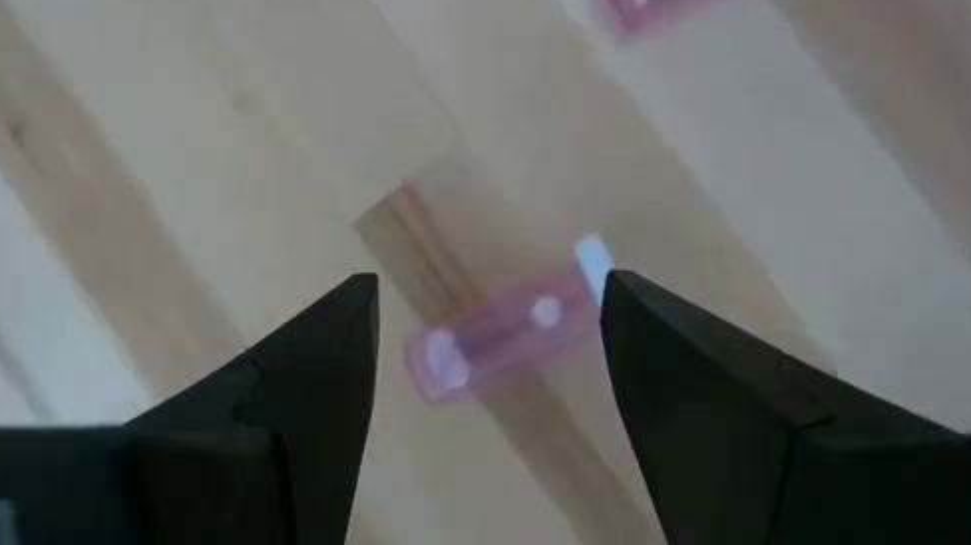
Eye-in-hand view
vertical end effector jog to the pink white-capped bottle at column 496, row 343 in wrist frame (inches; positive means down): +1.9
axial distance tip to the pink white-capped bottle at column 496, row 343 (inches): 2.3
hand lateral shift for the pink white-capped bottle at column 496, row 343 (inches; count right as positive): +0.3
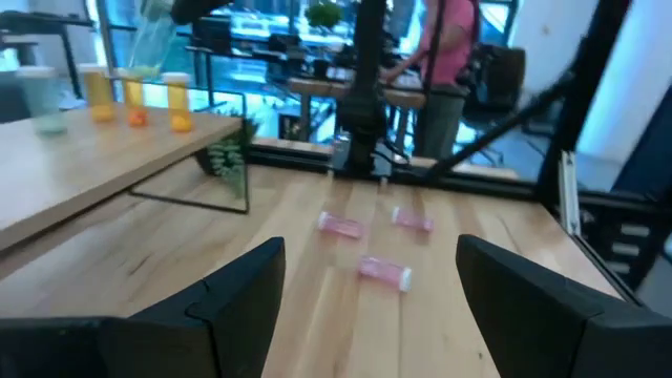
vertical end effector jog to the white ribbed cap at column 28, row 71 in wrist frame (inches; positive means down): -2.1
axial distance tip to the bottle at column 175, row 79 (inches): 11.0
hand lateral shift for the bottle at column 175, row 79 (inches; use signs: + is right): -7.2
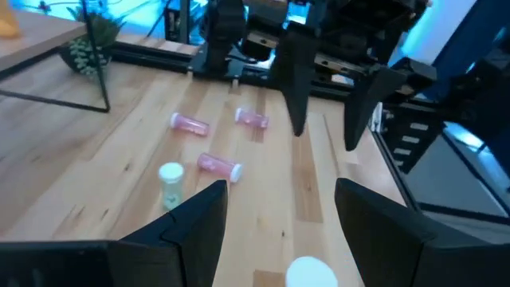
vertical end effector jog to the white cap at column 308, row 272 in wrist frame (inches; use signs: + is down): +4.8
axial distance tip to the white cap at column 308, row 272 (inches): 2.9
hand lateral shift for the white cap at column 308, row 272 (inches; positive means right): +1.3
